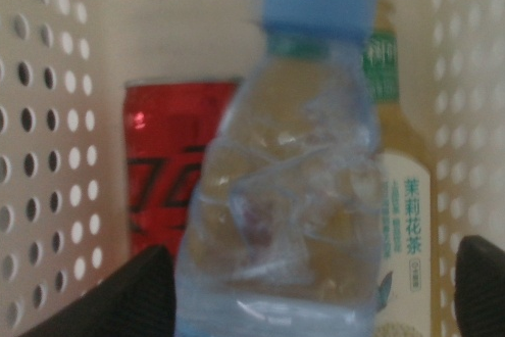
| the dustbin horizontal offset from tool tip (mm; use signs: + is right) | -106 |
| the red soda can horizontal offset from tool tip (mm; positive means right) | -60 |
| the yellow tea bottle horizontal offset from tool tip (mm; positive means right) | 46 |
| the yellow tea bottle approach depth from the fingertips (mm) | 91 |
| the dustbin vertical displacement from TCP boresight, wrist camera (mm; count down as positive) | -19 |
